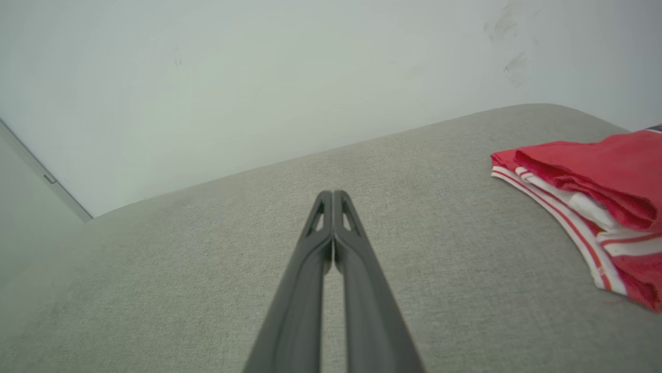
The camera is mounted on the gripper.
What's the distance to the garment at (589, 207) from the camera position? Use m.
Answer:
0.184 metres
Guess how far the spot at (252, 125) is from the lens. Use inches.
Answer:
26.8 inches
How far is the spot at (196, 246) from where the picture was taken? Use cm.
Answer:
33.3 centimetres
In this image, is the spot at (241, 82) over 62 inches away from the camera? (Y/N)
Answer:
N
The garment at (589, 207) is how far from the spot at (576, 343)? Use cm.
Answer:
10.0 centimetres
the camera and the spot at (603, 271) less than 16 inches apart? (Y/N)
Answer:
Y
